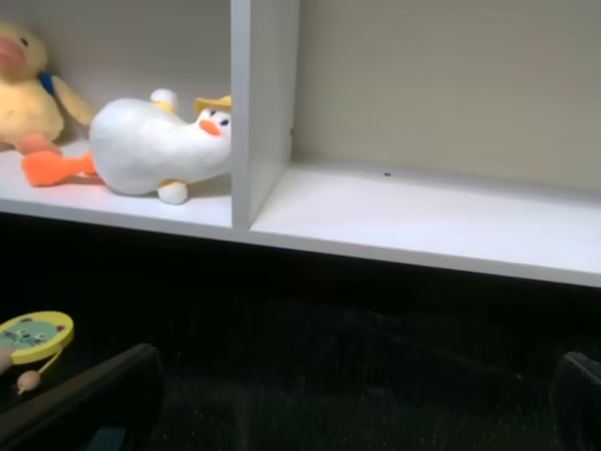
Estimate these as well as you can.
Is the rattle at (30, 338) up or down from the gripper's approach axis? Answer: down
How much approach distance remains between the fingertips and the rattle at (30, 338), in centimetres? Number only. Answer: 15.3
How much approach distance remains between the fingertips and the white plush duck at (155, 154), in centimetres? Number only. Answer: 23.4
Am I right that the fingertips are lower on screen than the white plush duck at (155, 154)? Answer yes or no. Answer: Yes.
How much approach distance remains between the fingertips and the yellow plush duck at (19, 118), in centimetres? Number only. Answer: 30.0
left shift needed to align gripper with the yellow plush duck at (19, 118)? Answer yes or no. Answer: Yes.
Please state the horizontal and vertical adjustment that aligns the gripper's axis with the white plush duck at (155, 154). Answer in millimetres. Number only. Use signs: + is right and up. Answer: -164, -27
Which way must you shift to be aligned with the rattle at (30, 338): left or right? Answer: left
